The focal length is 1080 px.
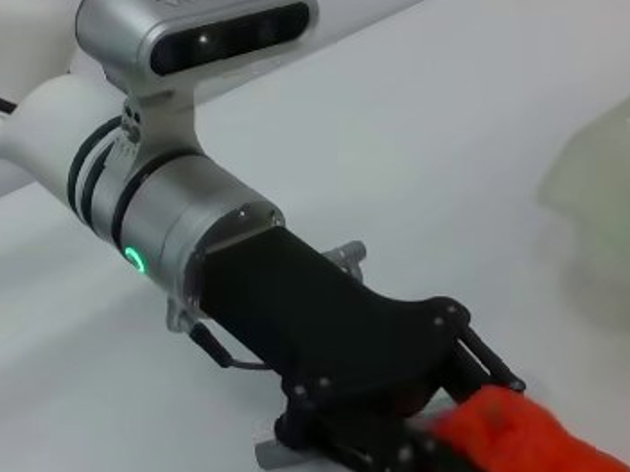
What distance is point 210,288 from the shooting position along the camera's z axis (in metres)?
0.45

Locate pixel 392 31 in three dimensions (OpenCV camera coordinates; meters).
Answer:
(0.066, -0.176, 0.954)

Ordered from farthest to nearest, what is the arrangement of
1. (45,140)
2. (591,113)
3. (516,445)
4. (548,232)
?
1. (591,113)
2. (548,232)
3. (45,140)
4. (516,445)

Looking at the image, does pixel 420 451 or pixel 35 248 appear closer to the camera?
pixel 420 451

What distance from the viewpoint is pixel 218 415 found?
1.770 feet

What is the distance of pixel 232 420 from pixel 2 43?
21.5 cm

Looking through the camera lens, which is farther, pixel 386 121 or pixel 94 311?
pixel 386 121

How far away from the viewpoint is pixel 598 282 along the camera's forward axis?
543 mm

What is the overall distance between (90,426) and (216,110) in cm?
41.5

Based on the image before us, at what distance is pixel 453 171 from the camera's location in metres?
0.69

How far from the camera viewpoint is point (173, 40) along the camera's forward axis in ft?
1.37

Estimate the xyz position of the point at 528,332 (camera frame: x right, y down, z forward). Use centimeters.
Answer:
(10.1, 4.6, 52.3)

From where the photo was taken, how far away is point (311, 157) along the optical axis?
78.0cm

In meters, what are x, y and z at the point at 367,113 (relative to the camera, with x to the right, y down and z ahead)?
(0.038, -0.090, 0.814)

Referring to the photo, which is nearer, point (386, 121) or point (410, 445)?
point (410, 445)

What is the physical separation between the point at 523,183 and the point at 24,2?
0.30m

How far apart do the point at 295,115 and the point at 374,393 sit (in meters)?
0.48

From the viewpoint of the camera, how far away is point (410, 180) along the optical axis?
2.295 feet

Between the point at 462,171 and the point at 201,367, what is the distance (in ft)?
0.71

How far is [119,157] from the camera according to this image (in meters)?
0.48

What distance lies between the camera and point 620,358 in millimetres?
488

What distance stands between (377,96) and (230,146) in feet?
0.39

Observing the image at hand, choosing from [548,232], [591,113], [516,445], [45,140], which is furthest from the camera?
[591,113]
